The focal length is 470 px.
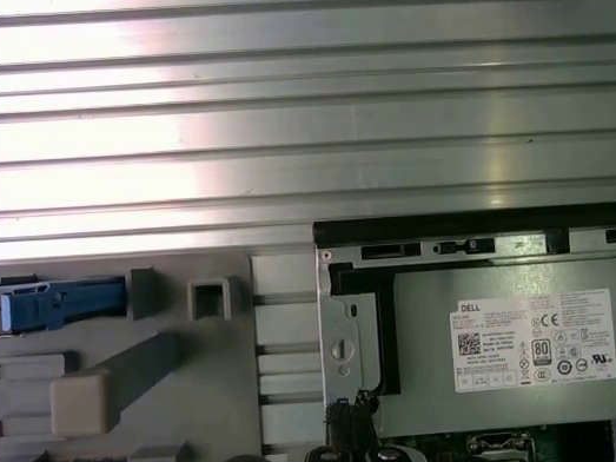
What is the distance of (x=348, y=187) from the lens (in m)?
0.376

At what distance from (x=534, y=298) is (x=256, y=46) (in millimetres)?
289

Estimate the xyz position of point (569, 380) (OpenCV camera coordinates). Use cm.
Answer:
(12.3, 7.0, 21.2)

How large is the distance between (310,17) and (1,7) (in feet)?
0.828

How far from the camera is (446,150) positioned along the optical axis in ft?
1.236

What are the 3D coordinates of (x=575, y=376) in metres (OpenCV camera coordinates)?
(0.125, 0.068, 0.212)

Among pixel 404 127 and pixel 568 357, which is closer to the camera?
pixel 568 357

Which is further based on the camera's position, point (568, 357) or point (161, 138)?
point (161, 138)

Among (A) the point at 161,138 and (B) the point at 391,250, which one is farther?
(A) the point at 161,138

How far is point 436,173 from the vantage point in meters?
0.376

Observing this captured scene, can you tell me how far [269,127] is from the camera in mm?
379

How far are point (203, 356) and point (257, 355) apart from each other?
0.042 meters

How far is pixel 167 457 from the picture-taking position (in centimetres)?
33.8

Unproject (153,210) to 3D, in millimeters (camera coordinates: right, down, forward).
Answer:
(-124, -16, 378)

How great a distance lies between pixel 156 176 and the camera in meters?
0.379

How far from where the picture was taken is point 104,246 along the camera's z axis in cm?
37.8

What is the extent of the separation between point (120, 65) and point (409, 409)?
341 millimetres

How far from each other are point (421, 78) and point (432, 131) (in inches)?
1.76

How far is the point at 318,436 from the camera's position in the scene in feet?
1.200

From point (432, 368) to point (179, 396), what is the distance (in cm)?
22.9

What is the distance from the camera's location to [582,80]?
1.239 feet
